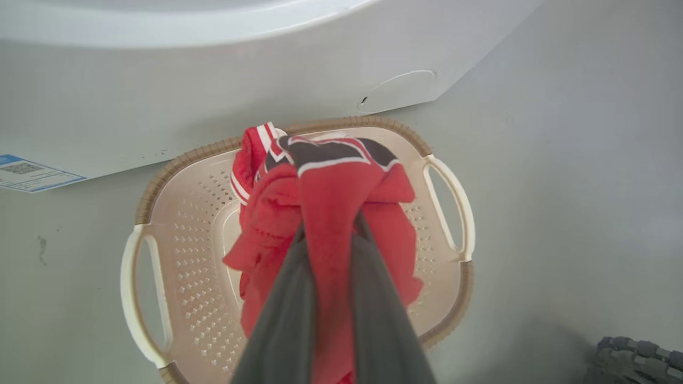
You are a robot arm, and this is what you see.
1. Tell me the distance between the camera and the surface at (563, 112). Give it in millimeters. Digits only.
535
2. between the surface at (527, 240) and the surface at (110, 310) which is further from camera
surface at (527, 240)
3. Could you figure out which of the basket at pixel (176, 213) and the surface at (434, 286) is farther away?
surface at (434, 286)
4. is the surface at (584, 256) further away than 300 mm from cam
Yes.
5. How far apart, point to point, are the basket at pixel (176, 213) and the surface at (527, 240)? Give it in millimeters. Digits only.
549
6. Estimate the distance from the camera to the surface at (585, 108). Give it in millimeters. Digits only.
545
